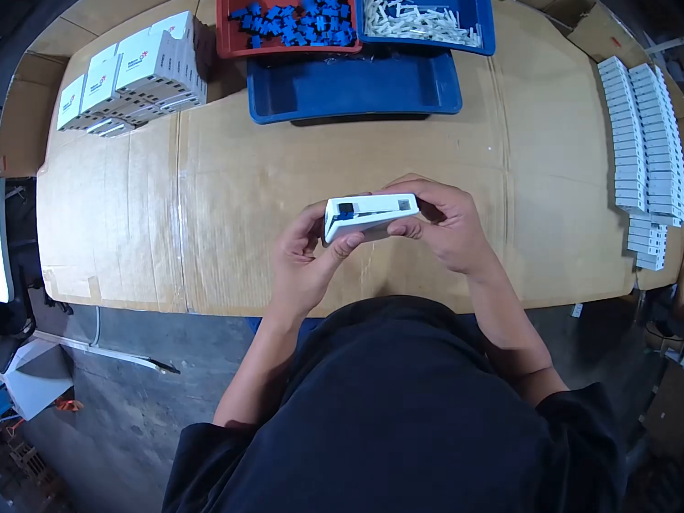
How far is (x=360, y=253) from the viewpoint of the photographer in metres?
0.476

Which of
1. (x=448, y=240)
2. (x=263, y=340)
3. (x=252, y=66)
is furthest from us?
(x=252, y=66)

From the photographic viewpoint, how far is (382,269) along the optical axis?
47.9 cm

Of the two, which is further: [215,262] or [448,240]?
[215,262]

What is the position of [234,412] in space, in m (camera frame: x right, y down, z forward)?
(-0.152, 0.225, 0.339)

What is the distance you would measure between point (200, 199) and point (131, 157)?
0.688 ft

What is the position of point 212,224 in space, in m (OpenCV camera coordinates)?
(-0.231, -0.058, 0.464)

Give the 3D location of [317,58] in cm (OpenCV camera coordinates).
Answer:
(-3.7, -35.1, 40.7)

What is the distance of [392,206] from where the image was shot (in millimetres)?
260

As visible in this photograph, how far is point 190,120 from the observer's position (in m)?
0.430

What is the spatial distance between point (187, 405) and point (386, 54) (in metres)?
1.869

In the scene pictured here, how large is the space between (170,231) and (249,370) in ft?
1.028

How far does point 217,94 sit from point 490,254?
51.6cm

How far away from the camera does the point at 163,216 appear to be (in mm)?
459

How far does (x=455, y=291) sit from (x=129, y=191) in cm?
68.6

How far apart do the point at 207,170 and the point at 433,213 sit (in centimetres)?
38.5

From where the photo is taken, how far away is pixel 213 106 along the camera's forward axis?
1.409 feet

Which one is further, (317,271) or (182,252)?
(182,252)

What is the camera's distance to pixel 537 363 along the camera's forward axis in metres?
0.326

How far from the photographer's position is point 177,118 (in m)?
0.429

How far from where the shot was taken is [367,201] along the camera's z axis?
0.837ft

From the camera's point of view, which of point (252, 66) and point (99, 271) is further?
point (99, 271)

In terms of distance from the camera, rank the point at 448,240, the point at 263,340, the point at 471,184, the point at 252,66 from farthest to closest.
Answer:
1. the point at 471,184
2. the point at 252,66
3. the point at 263,340
4. the point at 448,240
